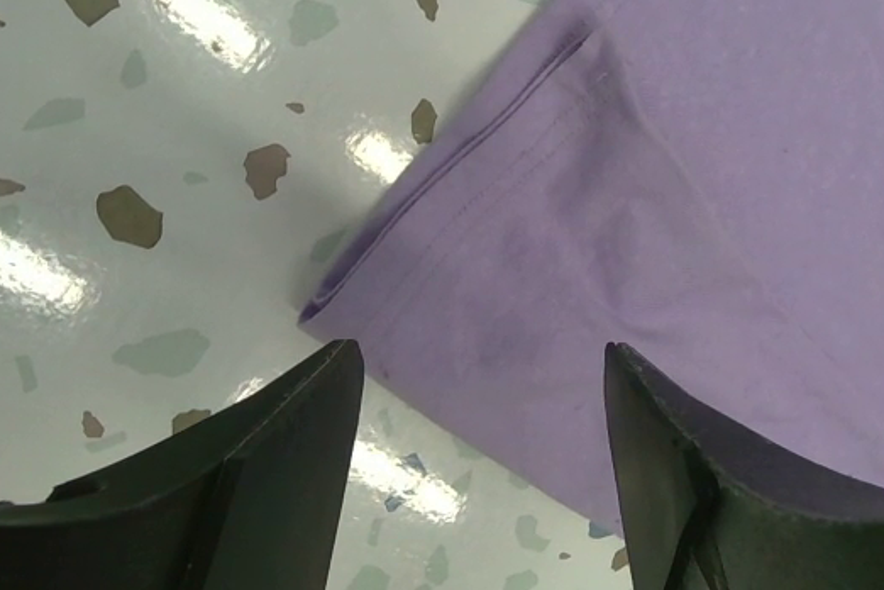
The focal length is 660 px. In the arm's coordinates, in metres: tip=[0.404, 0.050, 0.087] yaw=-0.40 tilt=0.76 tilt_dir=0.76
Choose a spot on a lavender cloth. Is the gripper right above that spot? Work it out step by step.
Lavender cloth: pixel (752, 160)
Going straight down, the gripper lands at: (407, 285)
Error right in the image ≈ 0.139 m
Error up in the image ≈ 0.041 m
Image right, in the arm's axes = (cos(yaw), sin(yaw)) = (cos(-0.40), sin(-0.40)) = (0.921, -0.389)
Image up, in the arm's axes = (-sin(yaw), cos(yaw)) = (0.389, 0.921)
Move = error right * image right + error up * image up = 0.139 * (0.921, -0.389) + 0.041 * (0.389, 0.921) = (0.144, -0.016) m
Goal = tip + move = (0.404, 0.050) + (0.144, -0.016) = (0.548, 0.034) m
Length of the move = sqrt(0.144^2 + (-0.016)^2) = 0.145 m
Lined up (within 0.02 m)? 0.145 >= 0.02, so no
